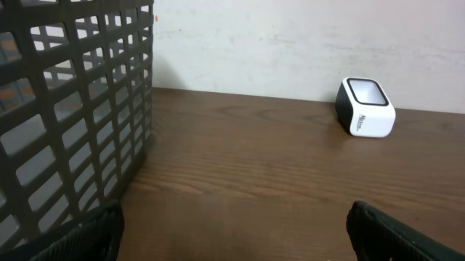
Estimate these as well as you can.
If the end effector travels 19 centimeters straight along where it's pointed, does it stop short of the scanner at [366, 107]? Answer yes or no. Yes.
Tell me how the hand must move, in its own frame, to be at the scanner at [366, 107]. 26 centimeters to the right, 9 centimeters down and 36 centimeters forward.
